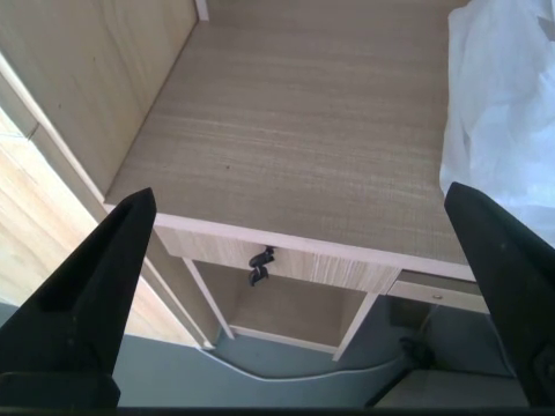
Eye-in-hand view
Operator: Distance of pixel <47, 232> from the lens?
Robot: 44 cm.
Operator: Between pixel <549, 301> and pixel <319, 180>, what's closest to the camera?
Robot: Pixel <549, 301>.
Operator: Depth comparison between pixel <160, 347> and pixel <263, 83>: which is farther?
Robot: Pixel <160, 347>.
Operator: What is the true 3D distance from pixel <263, 83> to pixel <422, 231>?
Robot: 26 cm.
Operator: Can you tell how far pixel <422, 231> is from the camera?
Robot: 37 cm.
Operator: Tell me the distance from the viewpoint to pixel <318, 339>.
Robot: 89 cm.
